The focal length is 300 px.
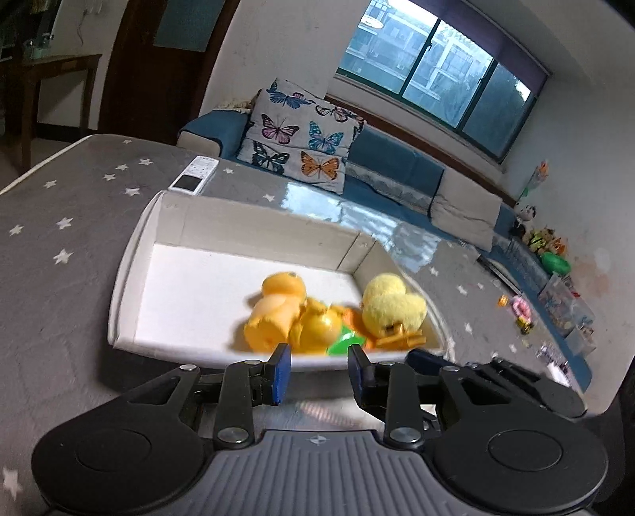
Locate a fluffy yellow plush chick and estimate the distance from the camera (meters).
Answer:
[392,305], 0.279 meters

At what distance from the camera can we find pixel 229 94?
5.287ft

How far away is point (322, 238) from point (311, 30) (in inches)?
73.06

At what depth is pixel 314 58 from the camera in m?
1.53

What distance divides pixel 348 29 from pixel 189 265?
1998mm

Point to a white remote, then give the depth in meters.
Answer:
(195, 178), 0.428 meters

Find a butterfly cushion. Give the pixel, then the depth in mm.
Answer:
(302, 147), 1504 mm

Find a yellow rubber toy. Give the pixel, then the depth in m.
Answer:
[320, 328], 0.221 m

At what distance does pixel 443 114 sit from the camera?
234.4 centimetres

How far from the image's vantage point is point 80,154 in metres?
0.38

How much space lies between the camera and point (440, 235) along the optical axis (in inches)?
71.55

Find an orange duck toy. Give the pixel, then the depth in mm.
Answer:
(273,305), 236 mm

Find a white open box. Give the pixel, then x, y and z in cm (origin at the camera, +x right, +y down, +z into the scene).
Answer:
[131,254], at (-14.0, -1.9, 18.9)

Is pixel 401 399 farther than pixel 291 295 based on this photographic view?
No

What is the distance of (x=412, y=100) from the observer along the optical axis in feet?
7.43

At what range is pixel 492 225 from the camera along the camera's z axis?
2003mm

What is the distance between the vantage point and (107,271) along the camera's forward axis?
250 millimetres

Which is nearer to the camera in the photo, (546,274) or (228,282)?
(228,282)

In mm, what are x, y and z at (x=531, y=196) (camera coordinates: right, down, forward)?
(1988, -772, 2159)

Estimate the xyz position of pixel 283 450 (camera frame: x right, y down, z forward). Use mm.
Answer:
(-8, 37, 56)

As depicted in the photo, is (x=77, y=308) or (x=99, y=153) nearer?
(x=77, y=308)

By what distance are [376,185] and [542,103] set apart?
2.31 m

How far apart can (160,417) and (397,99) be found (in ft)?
9.19
